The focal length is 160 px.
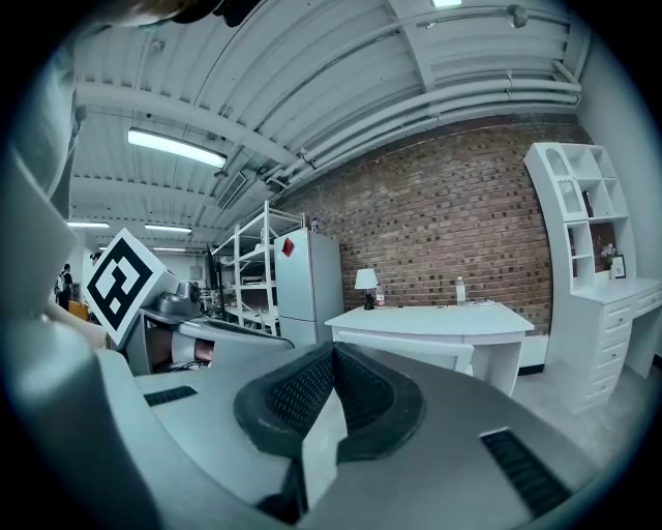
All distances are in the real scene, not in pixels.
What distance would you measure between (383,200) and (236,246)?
7.288 ft

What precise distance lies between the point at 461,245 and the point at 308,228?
186.3 centimetres

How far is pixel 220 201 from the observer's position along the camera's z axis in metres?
2.49

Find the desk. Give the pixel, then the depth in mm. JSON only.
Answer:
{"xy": [434, 321], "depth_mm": 816}

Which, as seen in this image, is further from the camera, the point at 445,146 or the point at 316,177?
the point at 316,177

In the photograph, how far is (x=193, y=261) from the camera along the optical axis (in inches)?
174.18

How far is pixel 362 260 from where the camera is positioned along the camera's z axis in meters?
1.71

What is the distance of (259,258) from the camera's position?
214.3 centimetres

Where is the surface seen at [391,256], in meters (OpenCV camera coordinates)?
(0.579, -0.095, 1.520)

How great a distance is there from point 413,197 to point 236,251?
8.282 ft

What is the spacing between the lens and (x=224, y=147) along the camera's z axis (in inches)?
61.06

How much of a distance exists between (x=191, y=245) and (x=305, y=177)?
498.2 centimetres

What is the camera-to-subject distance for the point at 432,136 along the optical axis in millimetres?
1215

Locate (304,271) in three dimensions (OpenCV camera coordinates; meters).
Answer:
(-0.268, 0.056, 1.382)

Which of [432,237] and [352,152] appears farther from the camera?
[352,152]

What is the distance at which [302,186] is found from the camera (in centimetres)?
230.1

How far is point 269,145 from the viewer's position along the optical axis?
167.7cm

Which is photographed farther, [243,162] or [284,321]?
[243,162]
